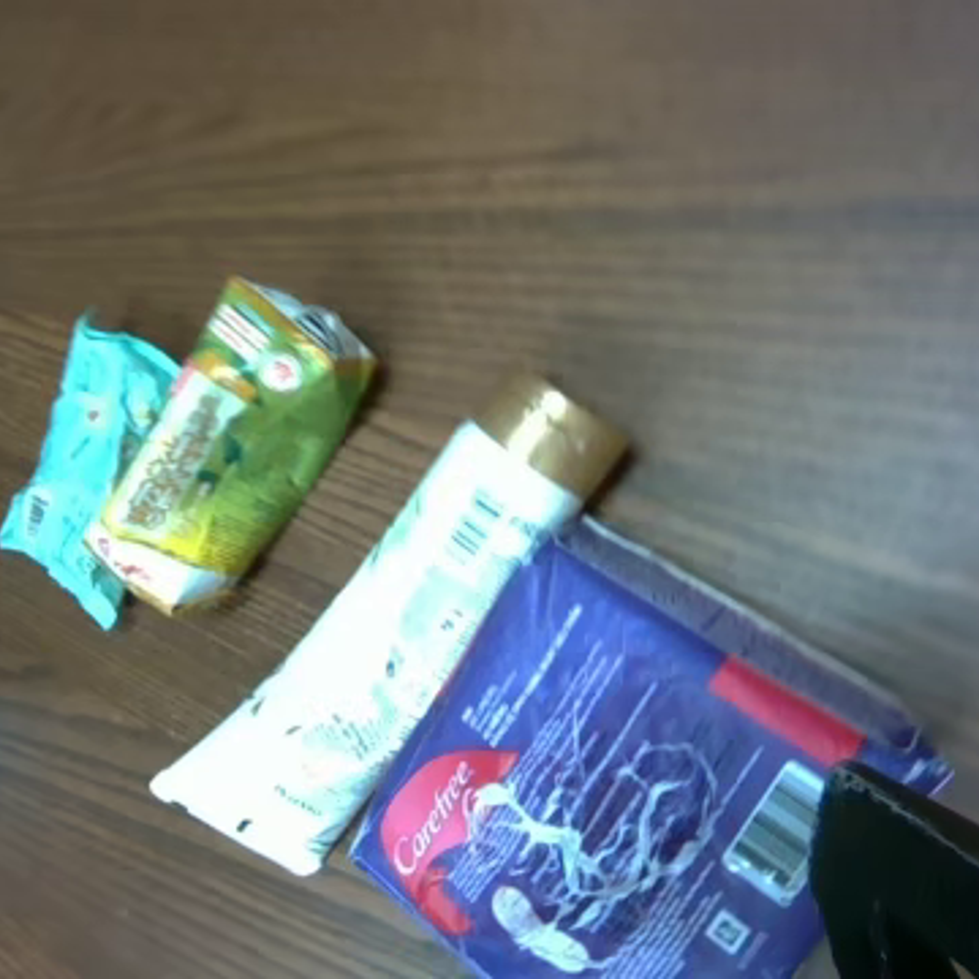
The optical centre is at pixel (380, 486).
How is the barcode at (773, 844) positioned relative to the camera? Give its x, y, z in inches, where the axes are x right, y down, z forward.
(4.0, 3.6, 8.8)
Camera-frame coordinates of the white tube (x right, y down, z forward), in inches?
(-1.5, 4.1, 12.3)
